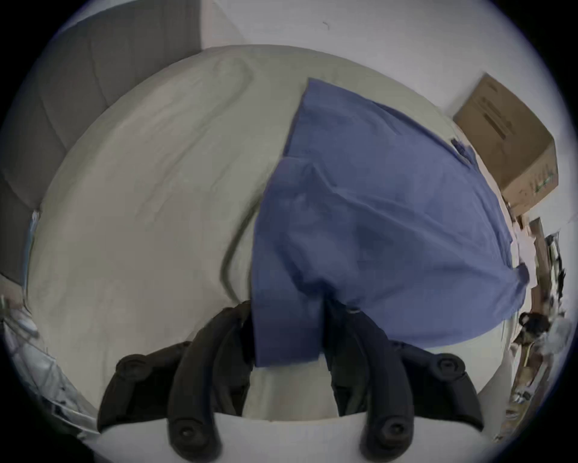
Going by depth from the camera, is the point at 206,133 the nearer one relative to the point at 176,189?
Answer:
No
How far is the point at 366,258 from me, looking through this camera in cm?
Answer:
14.5
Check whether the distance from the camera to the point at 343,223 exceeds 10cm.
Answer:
Yes
